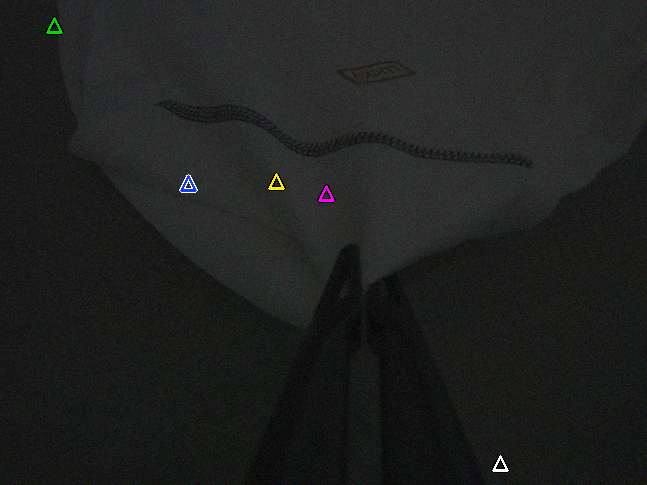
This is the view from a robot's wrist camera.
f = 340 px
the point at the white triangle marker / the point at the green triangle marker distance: 38.6cm
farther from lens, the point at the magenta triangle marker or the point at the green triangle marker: the point at the green triangle marker
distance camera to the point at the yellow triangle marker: 14.5cm
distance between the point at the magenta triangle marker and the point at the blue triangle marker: 6.5cm
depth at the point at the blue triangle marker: 15.9cm
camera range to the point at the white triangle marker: 14.1cm
